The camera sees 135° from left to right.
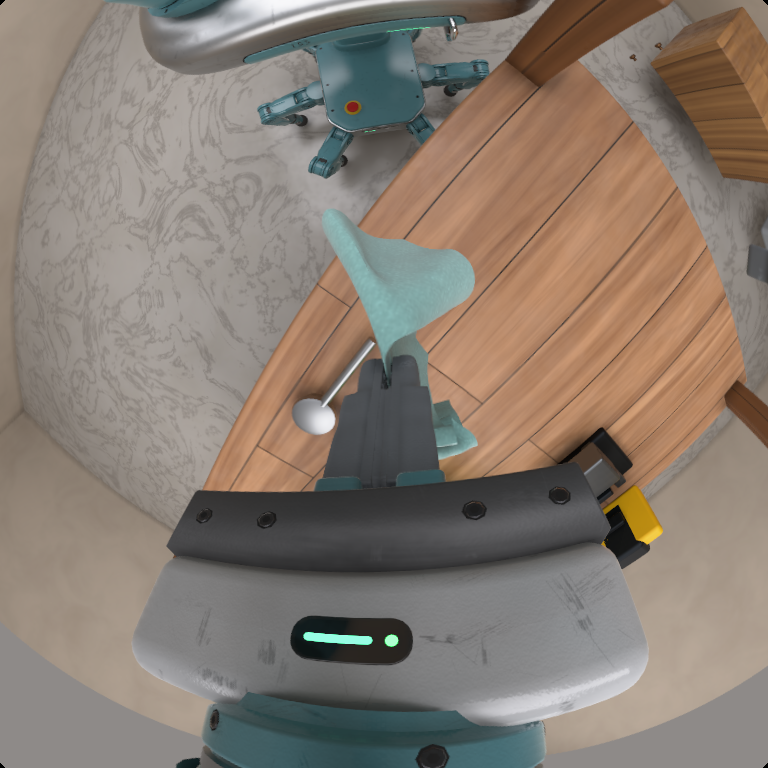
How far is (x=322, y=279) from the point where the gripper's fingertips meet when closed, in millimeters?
320

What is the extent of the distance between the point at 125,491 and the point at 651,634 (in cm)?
423.7

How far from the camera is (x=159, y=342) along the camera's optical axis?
4.489 feet

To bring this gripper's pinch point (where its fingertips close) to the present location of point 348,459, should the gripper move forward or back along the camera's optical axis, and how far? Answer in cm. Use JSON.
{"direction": "back", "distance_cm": 6.3}

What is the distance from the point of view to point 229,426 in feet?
5.290

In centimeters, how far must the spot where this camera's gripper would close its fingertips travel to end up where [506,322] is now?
34.9

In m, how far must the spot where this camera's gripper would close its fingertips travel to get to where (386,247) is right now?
0.087

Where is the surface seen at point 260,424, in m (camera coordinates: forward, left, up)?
(0.560, 0.225, -0.074)

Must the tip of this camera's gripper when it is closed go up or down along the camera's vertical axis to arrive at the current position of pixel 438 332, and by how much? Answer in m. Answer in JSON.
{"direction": "up", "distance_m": 0.073}

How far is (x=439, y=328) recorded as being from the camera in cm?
45.4

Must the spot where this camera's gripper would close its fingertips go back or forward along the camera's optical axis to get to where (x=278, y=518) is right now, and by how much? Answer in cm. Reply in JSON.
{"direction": "back", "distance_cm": 9.1}

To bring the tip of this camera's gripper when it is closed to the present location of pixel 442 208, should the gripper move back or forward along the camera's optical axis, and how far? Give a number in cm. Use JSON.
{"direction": "forward", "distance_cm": 21.6}

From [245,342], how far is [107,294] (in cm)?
89.4

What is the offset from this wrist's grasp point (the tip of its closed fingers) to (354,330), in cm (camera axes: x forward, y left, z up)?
(30.8, 4.7, 7.6)

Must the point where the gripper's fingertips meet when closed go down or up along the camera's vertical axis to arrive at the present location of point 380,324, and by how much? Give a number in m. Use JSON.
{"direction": "up", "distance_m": 0.023}

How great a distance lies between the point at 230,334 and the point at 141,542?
2.213 m

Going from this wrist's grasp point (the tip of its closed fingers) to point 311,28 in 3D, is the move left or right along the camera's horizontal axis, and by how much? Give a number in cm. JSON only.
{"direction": "left", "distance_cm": 7.8}

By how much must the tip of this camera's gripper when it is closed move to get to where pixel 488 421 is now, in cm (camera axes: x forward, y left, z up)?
(38.0, -17.4, -6.5)

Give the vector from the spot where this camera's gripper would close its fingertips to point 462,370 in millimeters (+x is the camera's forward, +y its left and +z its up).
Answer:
(333, -116, 20)

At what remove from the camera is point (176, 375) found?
146.3cm
